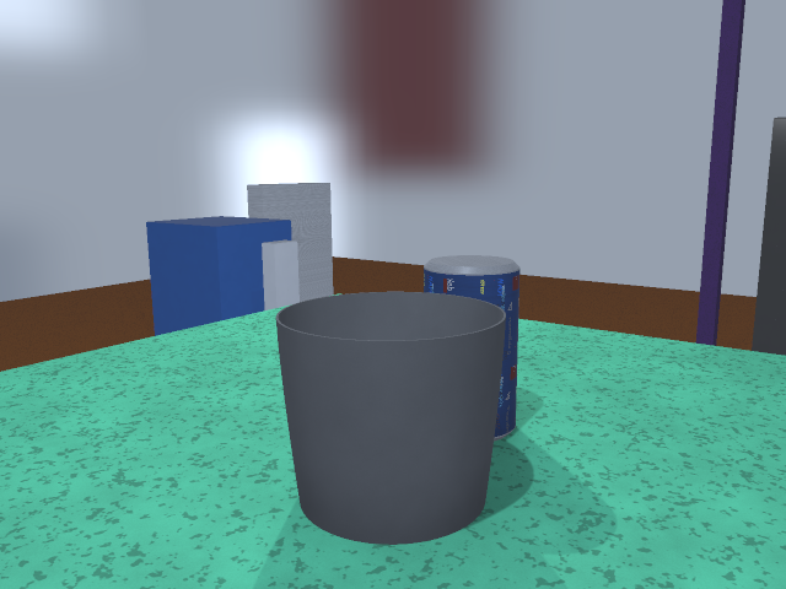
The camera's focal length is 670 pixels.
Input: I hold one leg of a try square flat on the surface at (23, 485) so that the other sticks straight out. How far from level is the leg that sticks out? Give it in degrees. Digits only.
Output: 90
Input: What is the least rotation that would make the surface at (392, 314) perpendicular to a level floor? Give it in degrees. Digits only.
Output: 3
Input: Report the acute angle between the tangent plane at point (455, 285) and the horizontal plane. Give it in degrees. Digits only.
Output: 90
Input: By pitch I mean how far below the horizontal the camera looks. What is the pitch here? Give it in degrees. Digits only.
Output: 11
